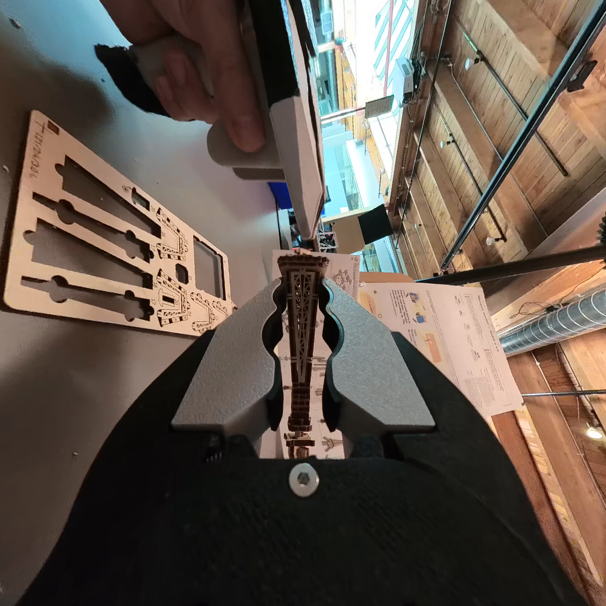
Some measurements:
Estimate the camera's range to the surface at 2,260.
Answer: 9.1 centimeters
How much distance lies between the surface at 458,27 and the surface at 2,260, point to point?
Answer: 626.1 centimeters
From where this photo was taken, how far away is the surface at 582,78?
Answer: 219.0 centimeters
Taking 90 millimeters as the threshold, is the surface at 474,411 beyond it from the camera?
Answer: No
